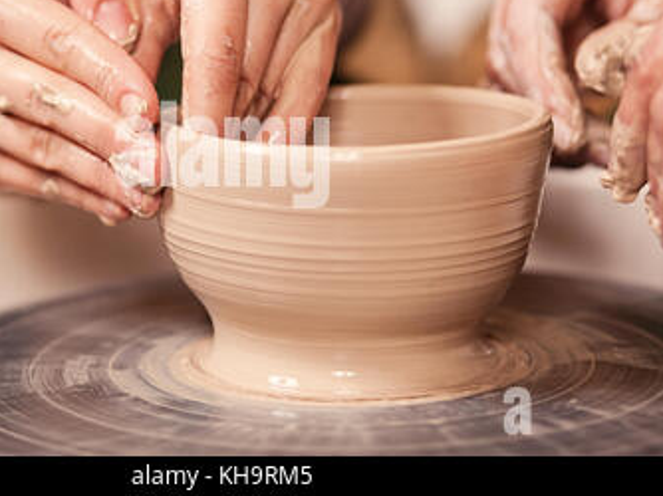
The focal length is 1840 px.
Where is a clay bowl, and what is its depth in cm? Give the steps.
Position in the image: (364, 248)
Edges: (181, 356), (546, 165)
Span in pixels = sqrt((546 - 181)^2 + (356 - 165)^2) = 412 px
Real span: about 15.5 cm
Depth = focal length * real span / span in pixels = 1840 * 15.5 / 412 = 69.2 cm
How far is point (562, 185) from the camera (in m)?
0.95
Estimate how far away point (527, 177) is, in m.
0.70
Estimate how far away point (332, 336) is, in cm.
70.0
